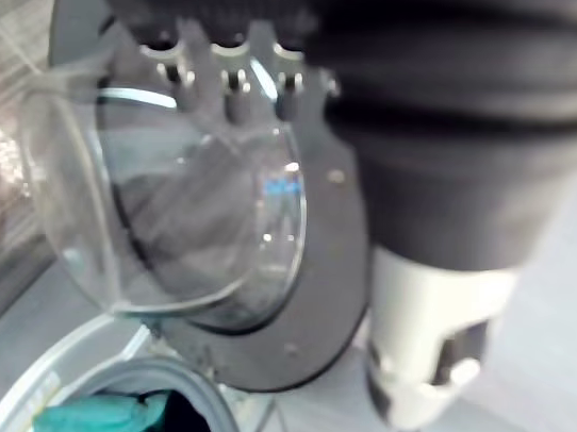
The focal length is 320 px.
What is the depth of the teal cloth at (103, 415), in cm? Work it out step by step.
Actual span ~ 15.6 cm
Edges: (38, 415), (162, 415)
Span in pixels = 162 - 38 = 124 px
Depth = focal length * actual span / span in pixels = 320 * 15.6 / 124 = 40.3 cm
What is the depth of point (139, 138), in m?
0.23
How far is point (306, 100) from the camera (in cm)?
18.2
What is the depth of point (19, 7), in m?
0.53
